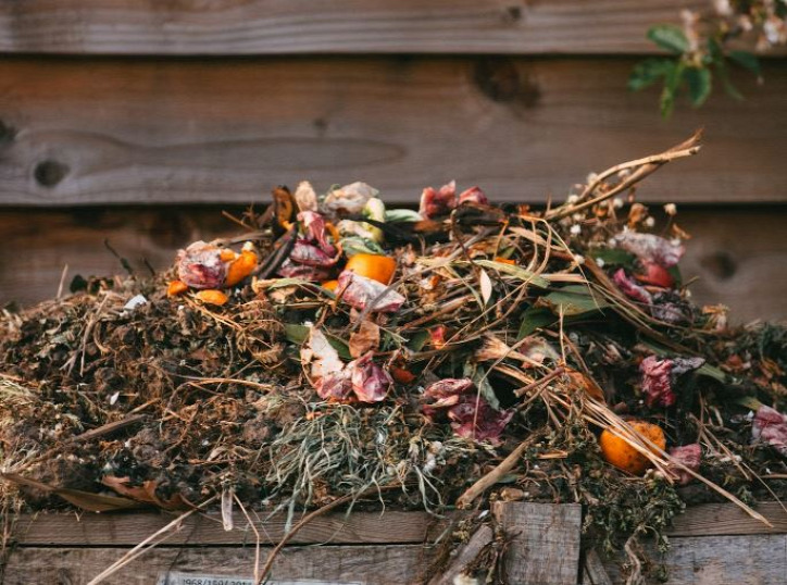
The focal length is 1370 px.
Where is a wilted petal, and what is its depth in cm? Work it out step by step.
Pixel: (464, 409)
Endpoints: (426, 388), (502, 430)
Size in the image = √((502 - 426)² + (430 - 388)²) = 87 px
Actual size ≈ 8.8 cm
Depth = focal length · actual size / size in the image = 1370 · 8.8 / 87 = 138.6 cm
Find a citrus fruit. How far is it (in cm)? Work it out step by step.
Pixel: (626, 450)
Endpoints: (603, 457), (663, 435)
Size in the image = √((663 - 603)² + (457 - 435)²) = 64 px
Actual size ≈ 6.5 cm
Depth = focal length · actual size / size in the image = 1370 · 6.5 / 64 = 139.1 cm
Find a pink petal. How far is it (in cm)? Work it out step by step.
Pixel: (650, 248)
Endpoints: (615, 237), (681, 256)
Size in the image = √((681 - 615)² + (256 - 237)²) = 69 px
Actual size ≈ 8.3 cm
Depth = focal length · actual size / size in the image = 1370 · 8.3 / 69 = 164.8 cm
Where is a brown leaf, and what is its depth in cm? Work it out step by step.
Pixel: (144, 493)
Endpoints: (101, 478), (188, 507)
Size in the image = √((188 - 101)² + (507 - 478)²) = 92 px
Actual size ≈ 8.8 cm
Depth = focal length · actual size / size in the image = 1370 · 8.8 / 92 = 131.0 cm
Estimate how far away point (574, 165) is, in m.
1.916
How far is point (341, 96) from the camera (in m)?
1.894
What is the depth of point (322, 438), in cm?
138.2
